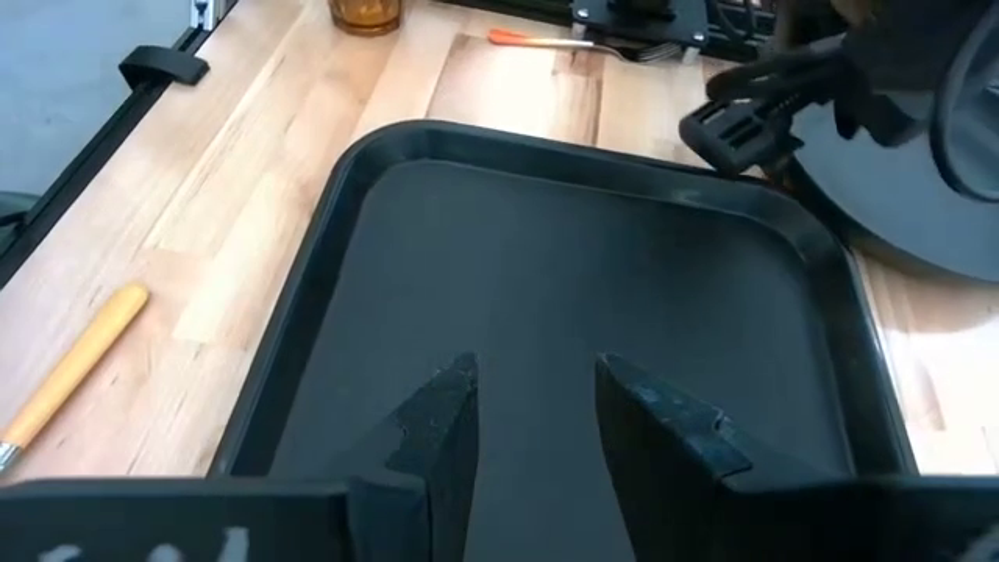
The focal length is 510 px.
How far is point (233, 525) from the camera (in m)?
0.035
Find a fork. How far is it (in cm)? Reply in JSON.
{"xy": [501, 38], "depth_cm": 46.4}
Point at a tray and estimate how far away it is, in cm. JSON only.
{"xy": [533, 252], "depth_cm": 33.9}
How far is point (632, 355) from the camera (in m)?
0.303
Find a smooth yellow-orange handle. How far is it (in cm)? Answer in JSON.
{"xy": [113, 319], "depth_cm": 28.2}
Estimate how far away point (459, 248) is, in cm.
33.4
